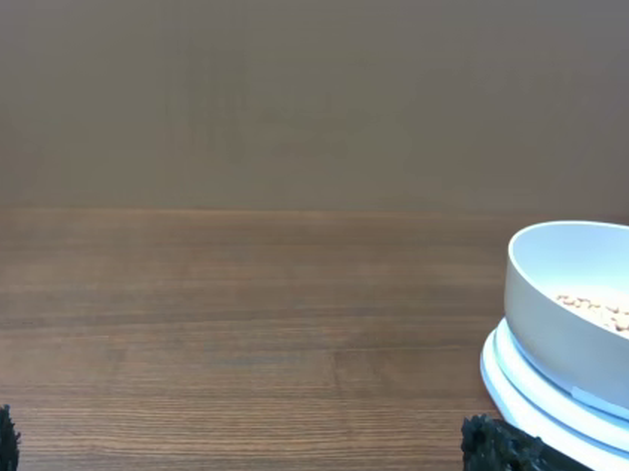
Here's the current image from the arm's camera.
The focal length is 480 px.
Question: Need the left-right offset of the white bowl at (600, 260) wrt the fingertips.
Answer: 10.3 in to the right.

Question: Would the hand remain short of the white bowl following a 7.9 in forward move along its axis? Yes or no?
Answer: Yes.

